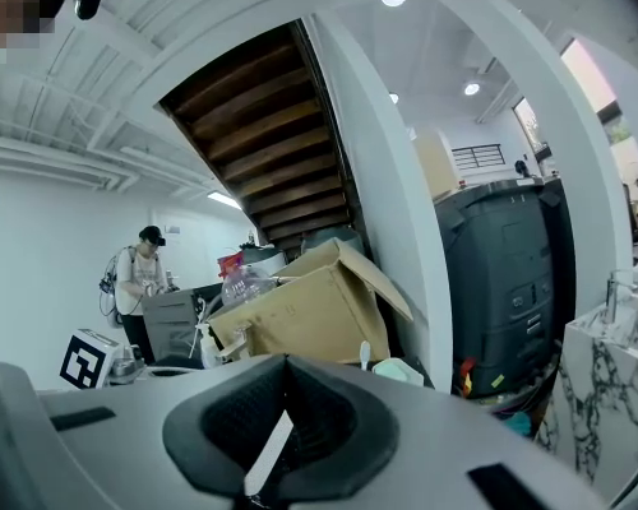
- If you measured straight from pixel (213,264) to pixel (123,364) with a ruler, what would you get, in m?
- About 3.590 m.
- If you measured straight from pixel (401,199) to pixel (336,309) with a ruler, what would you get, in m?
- About 0.526 m.
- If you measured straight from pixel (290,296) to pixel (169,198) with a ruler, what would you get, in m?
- About 3.197 m.
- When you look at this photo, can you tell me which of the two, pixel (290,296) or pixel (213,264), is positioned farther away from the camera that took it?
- Pixel (213,264).
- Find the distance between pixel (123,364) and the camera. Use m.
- About 0.137 m.
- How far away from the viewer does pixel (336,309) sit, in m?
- About 0.491 m.
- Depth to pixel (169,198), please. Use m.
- About 2.482 m.
